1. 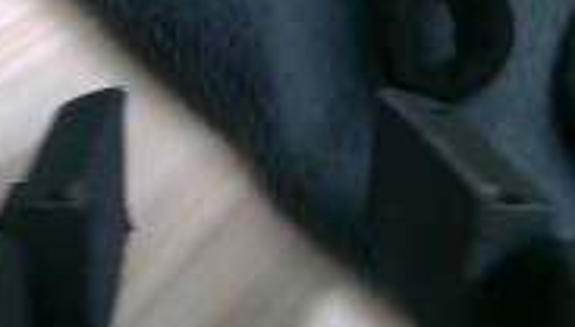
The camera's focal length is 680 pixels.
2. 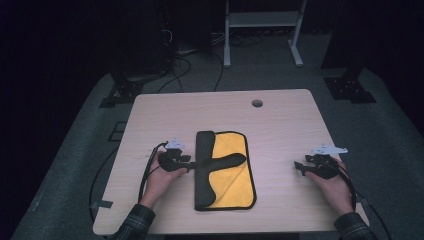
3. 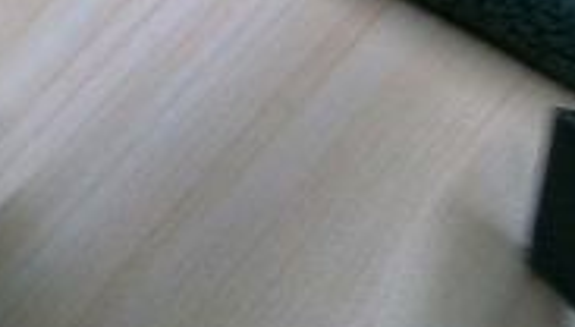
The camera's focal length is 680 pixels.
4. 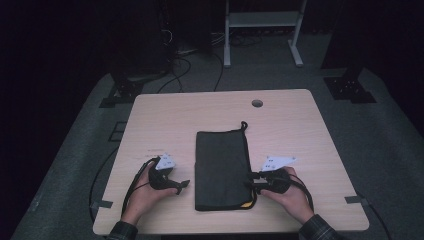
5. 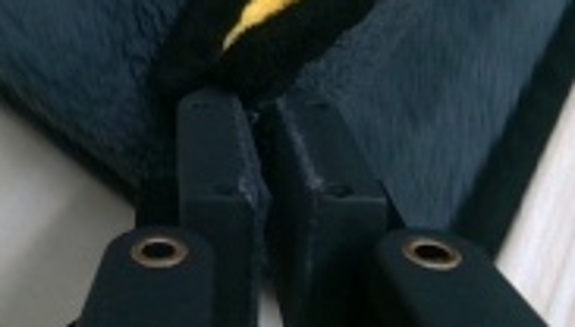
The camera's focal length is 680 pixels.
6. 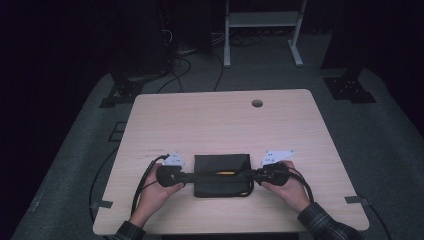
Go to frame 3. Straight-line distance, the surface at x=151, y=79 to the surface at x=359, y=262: 4.4 centimetres.
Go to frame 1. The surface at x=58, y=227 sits 6.9 centimetres from the camera.
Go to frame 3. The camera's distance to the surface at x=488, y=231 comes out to 10.9 centimetres.
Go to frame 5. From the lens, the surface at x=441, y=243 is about 7.7 centimetres away.
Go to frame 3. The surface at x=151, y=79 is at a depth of 11.2 centimetres.
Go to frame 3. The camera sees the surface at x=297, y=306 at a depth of 10.1 centimetres.
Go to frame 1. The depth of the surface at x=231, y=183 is 12.4 centimetres.
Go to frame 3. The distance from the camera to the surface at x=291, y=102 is 11.4 centimetres.
